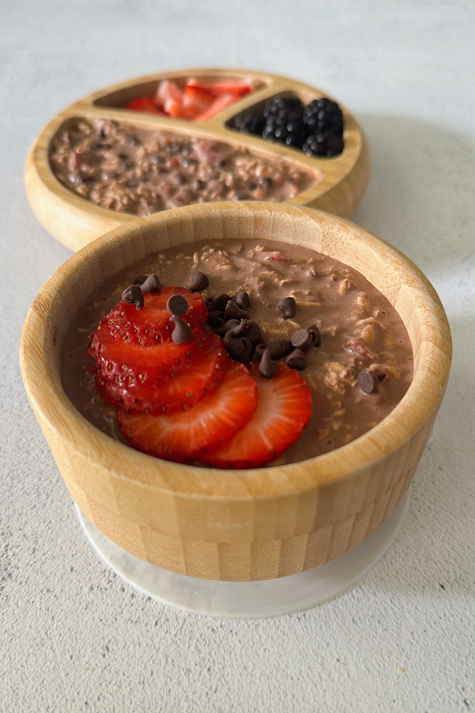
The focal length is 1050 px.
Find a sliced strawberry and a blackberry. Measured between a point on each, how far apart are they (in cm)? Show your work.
Sliced strawberry: pixel (195, 420), depth: about 30.0 cm
Blackberry: pixel (285, 128), depth: about 50.9 cm
Offset across the image: about 13.4 cm
Depth offset = 50.9 - 30.0 = 20.9 cm
Total distance = sqrt(offset across the image^2 + depth offset^2) = sqrt(13.4^2 + 20.9^2) = 24.8 cm
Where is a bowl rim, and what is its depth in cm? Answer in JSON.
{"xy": [230, 479], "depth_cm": 27.9}
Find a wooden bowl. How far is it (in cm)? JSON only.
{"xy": [245, 498], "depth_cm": 27.7}
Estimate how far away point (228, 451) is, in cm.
29.6
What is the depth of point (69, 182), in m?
0.481
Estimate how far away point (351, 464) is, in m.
0.282
